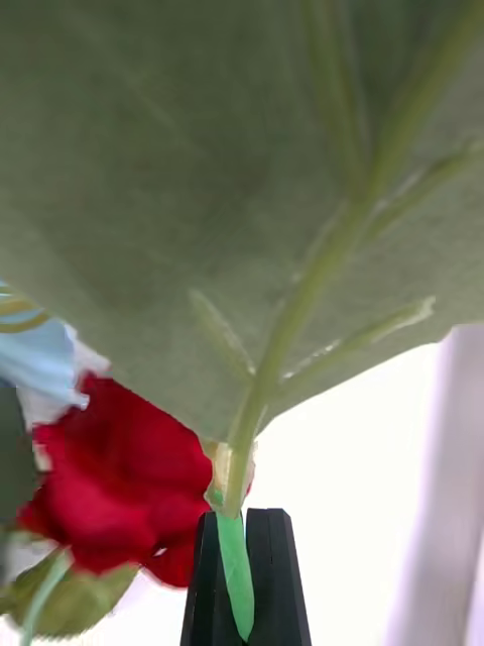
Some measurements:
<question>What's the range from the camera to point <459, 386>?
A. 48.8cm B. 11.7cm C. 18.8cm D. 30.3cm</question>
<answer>C</answer>
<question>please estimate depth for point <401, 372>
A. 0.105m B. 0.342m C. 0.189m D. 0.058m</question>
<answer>C</answer>
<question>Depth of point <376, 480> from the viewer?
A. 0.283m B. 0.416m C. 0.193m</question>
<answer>C</answer>
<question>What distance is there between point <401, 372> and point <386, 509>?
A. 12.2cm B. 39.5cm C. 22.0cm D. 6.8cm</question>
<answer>D</answer>
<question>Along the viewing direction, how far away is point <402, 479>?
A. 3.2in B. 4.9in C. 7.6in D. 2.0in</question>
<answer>C</answer>
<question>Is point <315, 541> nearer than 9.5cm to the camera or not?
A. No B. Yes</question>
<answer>A</answer>
